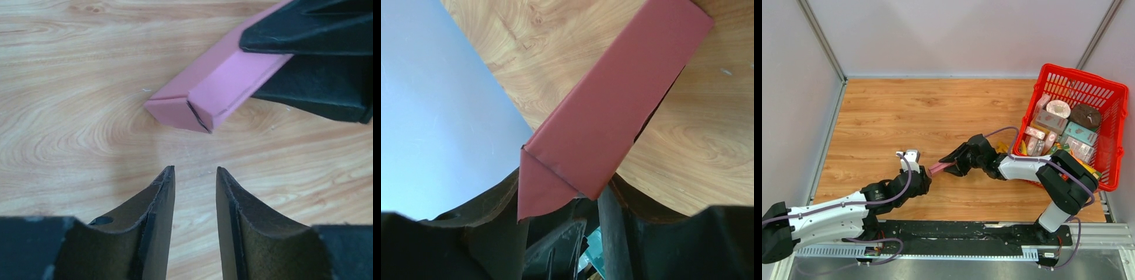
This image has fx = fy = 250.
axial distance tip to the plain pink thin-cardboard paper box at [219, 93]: 29 mm.
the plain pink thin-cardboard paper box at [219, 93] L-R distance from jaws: 14 mm right.
